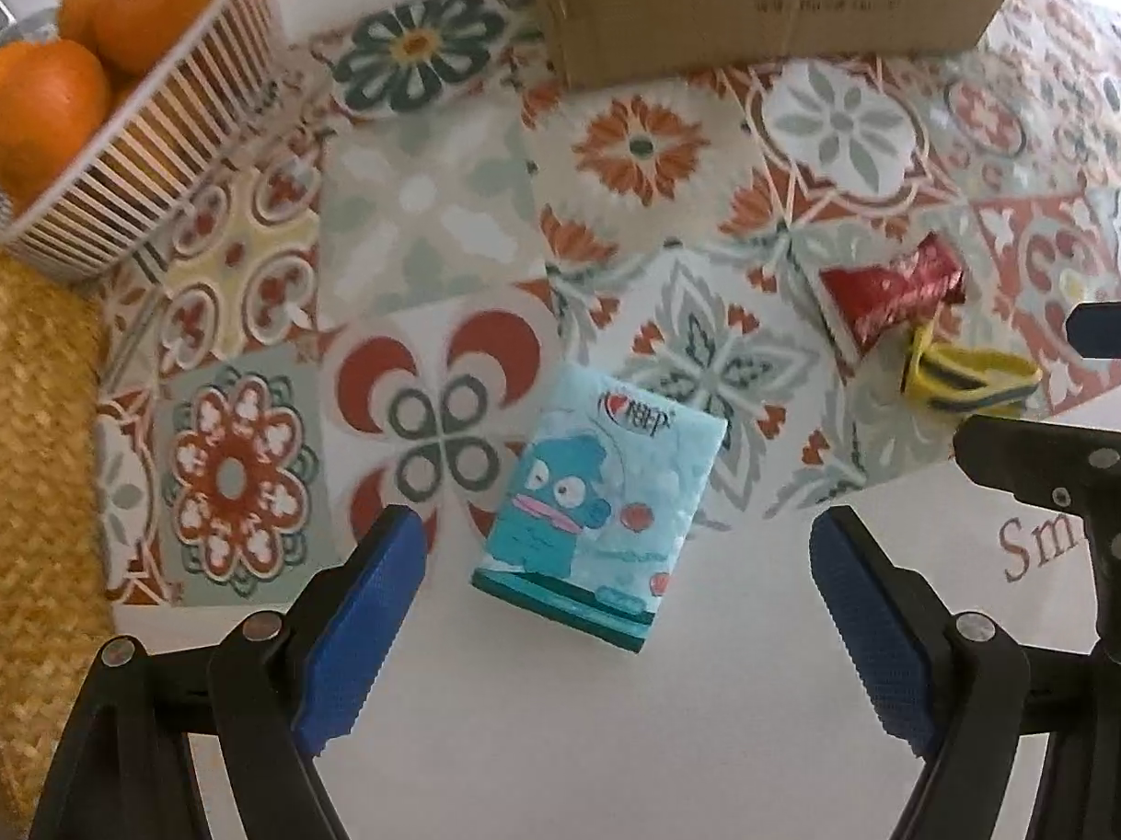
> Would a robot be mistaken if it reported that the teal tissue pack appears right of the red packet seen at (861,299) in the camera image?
yes
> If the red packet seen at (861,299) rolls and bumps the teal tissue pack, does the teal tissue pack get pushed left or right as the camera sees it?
left
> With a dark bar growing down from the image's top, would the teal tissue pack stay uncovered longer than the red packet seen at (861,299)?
yes
